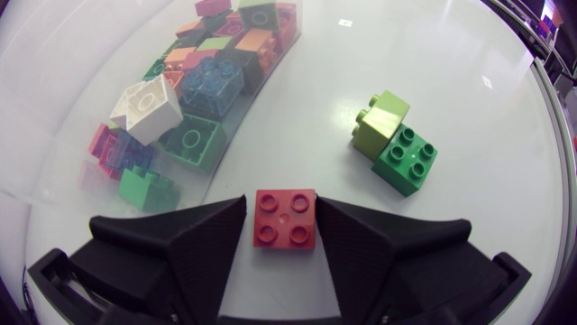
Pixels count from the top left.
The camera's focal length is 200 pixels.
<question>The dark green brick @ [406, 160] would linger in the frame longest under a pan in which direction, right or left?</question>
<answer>Right</answer>
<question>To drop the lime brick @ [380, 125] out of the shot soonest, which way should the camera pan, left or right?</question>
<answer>Left</answer>
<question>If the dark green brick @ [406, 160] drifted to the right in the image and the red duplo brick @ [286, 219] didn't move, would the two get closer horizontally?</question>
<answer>No</answer>
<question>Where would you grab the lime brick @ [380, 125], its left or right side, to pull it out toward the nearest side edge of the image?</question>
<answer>Right</answer>
